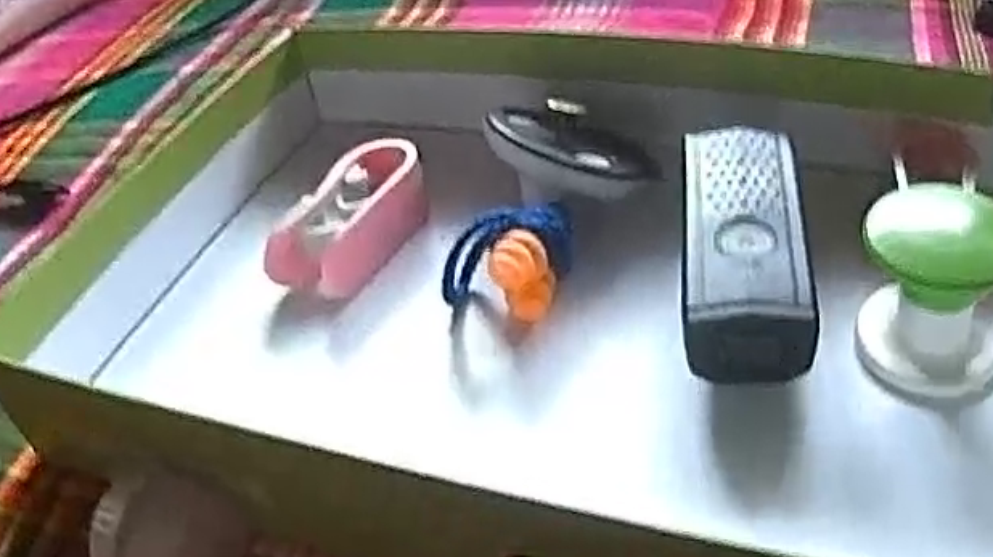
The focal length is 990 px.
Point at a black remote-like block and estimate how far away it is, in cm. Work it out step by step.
Location: (749, 292)
Opposite edges: (683, 256), (809, 256)
Size in the image = 809 - 683 = 126 px
Real size ≈ 2.6 cm
Depth = focal length × real size / size in the image = 990 × 2.6 / 126 = 20.4 cm
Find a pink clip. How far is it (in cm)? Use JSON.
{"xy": [365, 204], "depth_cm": 23.8}
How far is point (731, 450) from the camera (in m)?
0.191
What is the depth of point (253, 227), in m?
0.270
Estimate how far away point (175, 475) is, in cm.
18.2
